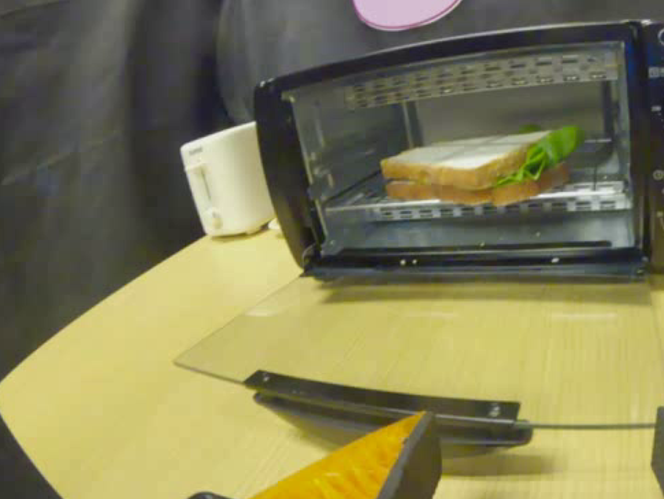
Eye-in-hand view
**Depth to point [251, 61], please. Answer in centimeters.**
95.1

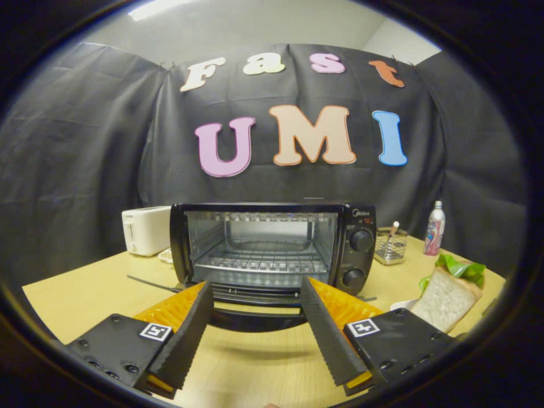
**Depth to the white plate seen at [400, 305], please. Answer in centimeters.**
22.6

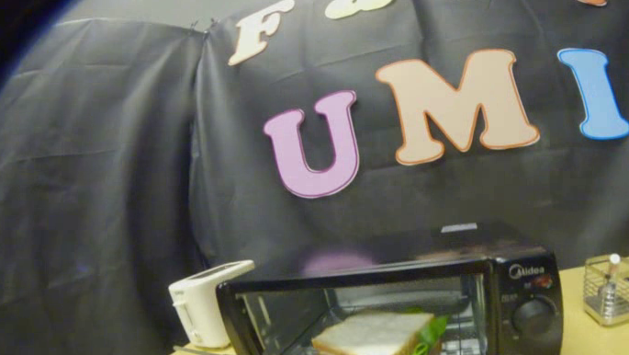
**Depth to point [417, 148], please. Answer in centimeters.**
68.9

